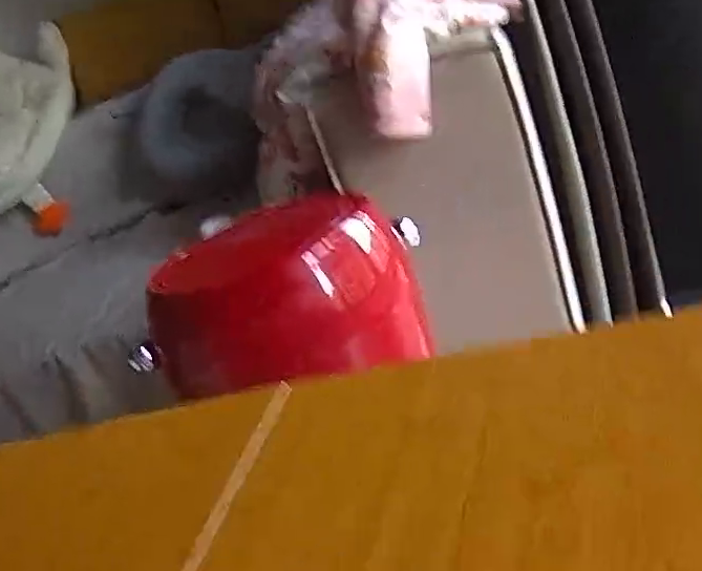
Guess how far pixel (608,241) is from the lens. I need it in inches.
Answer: Pixel (608,241) sits 44.1 inches from the camera.
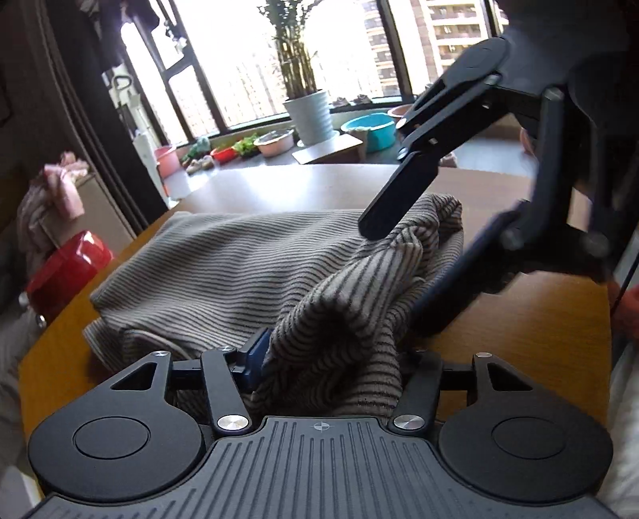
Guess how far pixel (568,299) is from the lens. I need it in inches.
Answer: Pixel (568,299) sits 5.8 inches from the camera.
